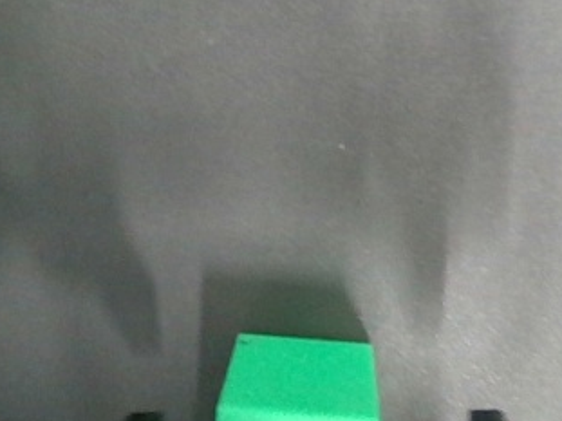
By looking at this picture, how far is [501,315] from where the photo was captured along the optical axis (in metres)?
0.18

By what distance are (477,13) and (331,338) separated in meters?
0.09

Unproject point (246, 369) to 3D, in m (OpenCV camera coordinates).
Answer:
(-0.008, 0.036, 0.163)

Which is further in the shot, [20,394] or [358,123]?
[20,394]

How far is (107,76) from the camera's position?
16.8 cm

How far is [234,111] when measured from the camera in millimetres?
168

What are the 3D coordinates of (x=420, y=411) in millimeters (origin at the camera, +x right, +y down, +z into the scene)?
(38, 55, 189)

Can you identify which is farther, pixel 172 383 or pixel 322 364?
pixel 172 383

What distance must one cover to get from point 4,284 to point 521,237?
0.13m

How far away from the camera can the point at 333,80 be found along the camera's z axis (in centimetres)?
16.5

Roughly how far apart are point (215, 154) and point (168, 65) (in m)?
0.02

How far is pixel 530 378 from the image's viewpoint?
185 millimetres

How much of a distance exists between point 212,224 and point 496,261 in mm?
73

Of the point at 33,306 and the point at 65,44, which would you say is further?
the point at 33,306

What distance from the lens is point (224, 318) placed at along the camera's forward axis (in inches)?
7.27

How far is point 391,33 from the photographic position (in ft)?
0.53

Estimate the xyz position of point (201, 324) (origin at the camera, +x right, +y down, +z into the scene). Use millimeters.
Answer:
(-20, 30, 186)

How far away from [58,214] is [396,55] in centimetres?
9.1

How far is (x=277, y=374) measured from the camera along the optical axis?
0.526 feet

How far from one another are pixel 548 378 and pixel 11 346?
0.468 feet

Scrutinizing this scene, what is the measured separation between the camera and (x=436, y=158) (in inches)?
6.64
